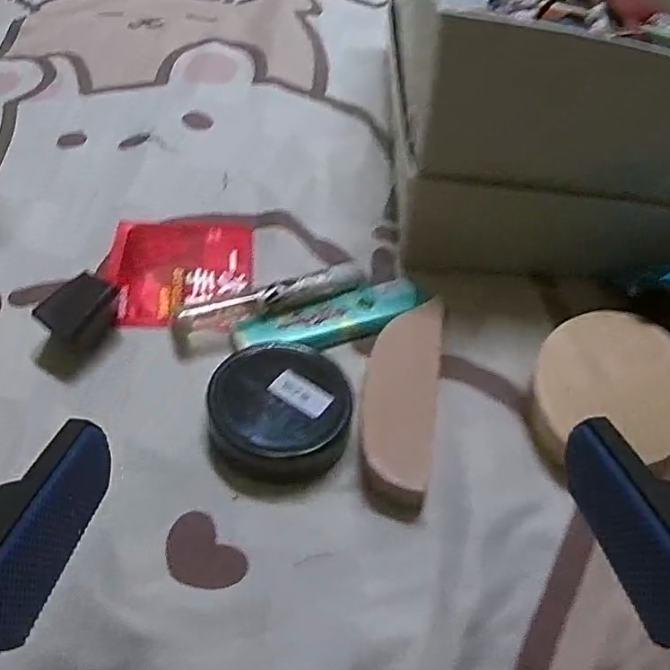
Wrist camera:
The red packet sits 22.8 cm from the camera.
A gripper closing on the black round tin needs an opening of about 4.6 cm.
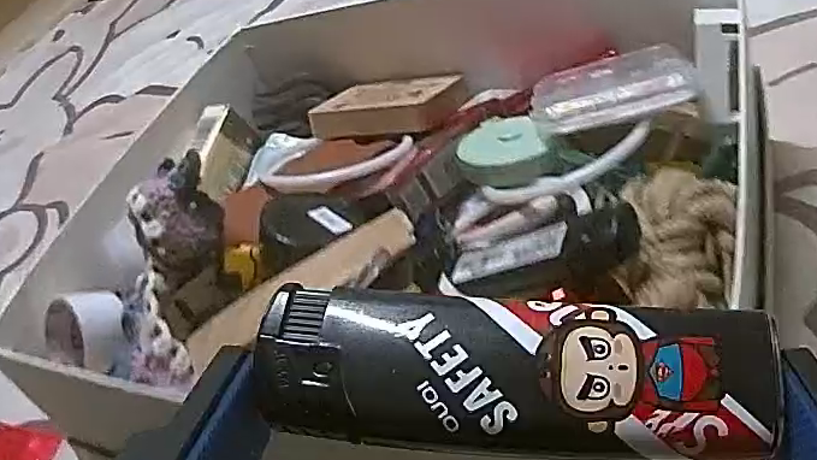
The black lighter at (554, 377) sits 9.7 cm from the camera.
A gripper closing on the black lighter at (554, 377) needs an opening of about 2.1 cm.
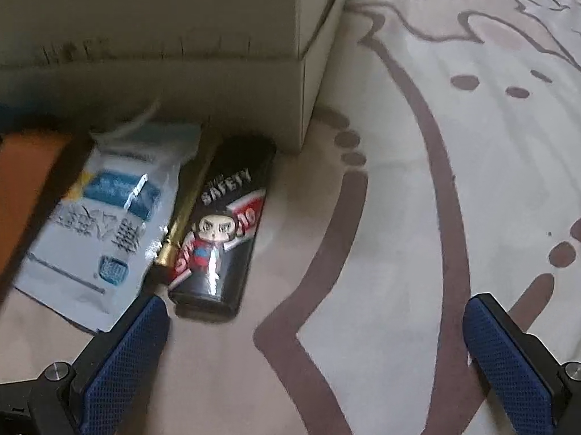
The black lighter sits 11.5 cm from the camera.
